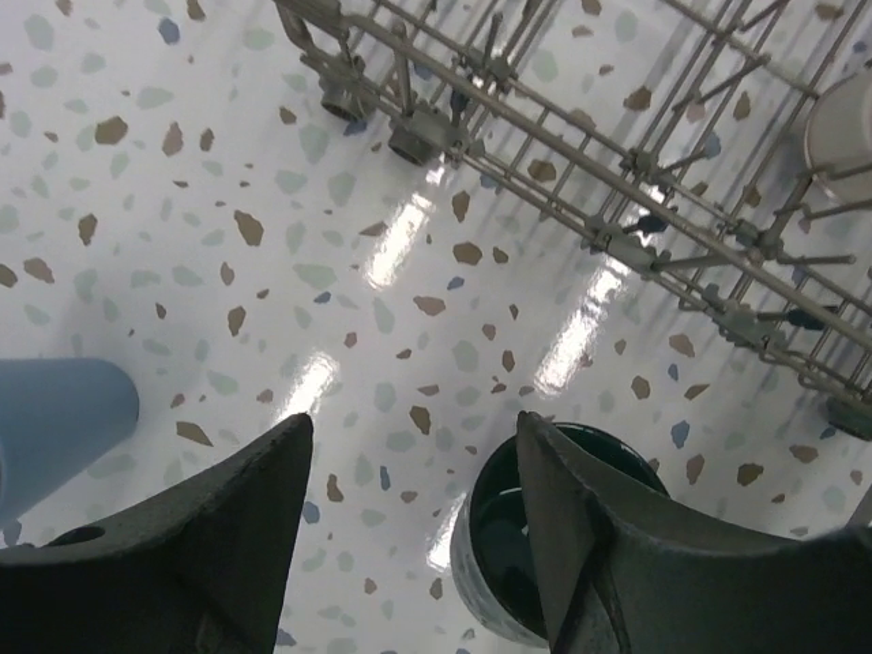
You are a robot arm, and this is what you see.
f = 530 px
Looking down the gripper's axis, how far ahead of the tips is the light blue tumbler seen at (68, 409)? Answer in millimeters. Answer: 66 millimeters.
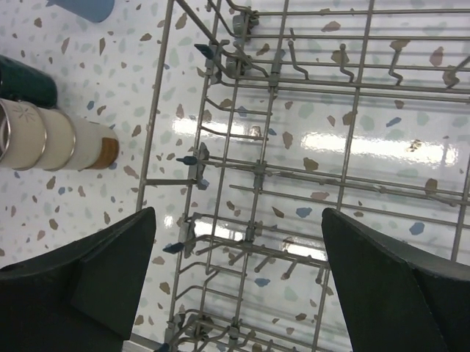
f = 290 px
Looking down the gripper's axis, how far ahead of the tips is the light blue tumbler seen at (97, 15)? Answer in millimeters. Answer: 373 millimeters.
